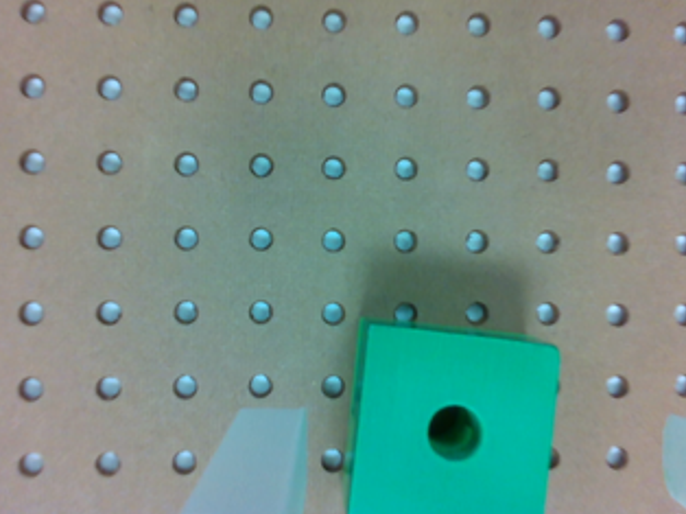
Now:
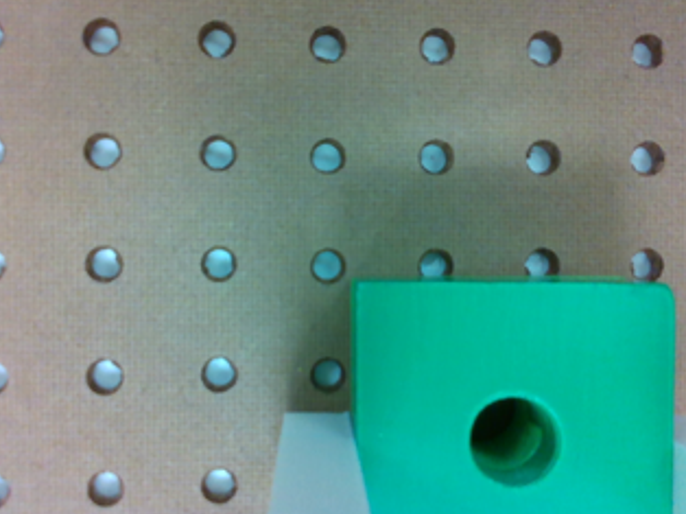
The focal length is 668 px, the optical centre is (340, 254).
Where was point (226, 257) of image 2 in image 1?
[265, 307]
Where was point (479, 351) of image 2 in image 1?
[428, 371]
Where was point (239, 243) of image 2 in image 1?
[274, 298]
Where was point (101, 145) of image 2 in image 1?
[185, 233]
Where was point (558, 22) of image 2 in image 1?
[487, 152]
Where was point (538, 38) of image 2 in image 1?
[474, 161]
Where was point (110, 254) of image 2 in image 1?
[189, 305]
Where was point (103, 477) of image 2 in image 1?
[182, 455]
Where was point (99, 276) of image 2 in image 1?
[182, 320]
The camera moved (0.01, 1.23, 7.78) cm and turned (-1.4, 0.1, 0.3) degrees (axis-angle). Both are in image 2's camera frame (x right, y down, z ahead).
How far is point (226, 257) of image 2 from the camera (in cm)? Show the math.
Match in image 1: (265, 307)
Lens distortion: small
Without the rotation = (265, 307) rotated by (1.4, -0.1, -0.3) degrees = (264, 291)
Disparity in x = 264 - 226 = 38 px
Pixels from centre = 264 - 340 = -76 px
Depth = (focal length * move right - pixels from centre * move ahead) / disparity = (668 * 0.01 - (-76) * 7.78) / 38 = (6.68 - (-591.28)) / 38 = 597.96 / 38 = 15.7 cm
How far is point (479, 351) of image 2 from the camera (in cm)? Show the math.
Match in image 1: (428, 371)
Lens distortion: small
Without the rotation = (428, 371) rotated by (1.4, -0.1, -0.3) degrees = (427, 354)
Disparity in x = 427 - 479 = -52 px
Pixels from centre = 427 - 340 = 87 px
Depth = (focal length * move right - pixels from centre * move ahead) / disparity = (668 * 0.01 - 87 * 7.78) / (-52) = (6.68 - 676.86) / (-52) = -670.18 / (-52) = 12.9 cm
